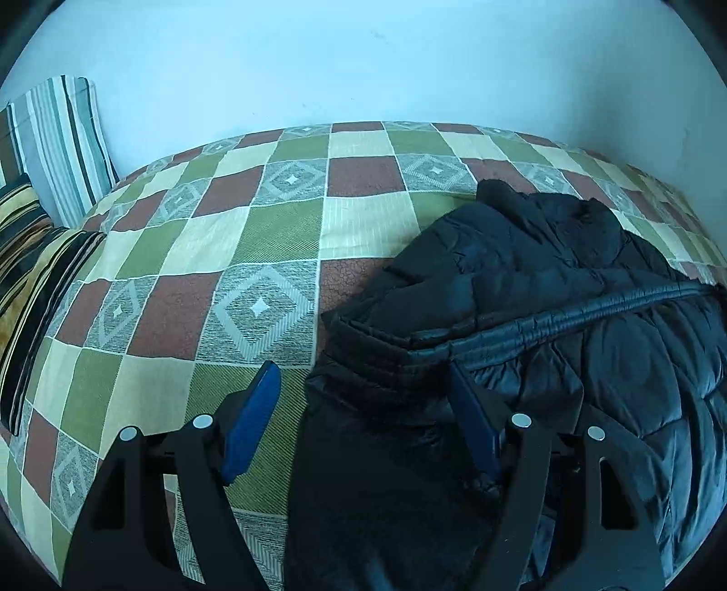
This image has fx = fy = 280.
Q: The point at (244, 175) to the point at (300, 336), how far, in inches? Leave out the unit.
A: 12.1
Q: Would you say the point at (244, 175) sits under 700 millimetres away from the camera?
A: yes
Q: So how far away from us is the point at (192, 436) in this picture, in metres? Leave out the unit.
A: 0.062
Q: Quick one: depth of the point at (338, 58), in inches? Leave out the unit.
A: 16.2
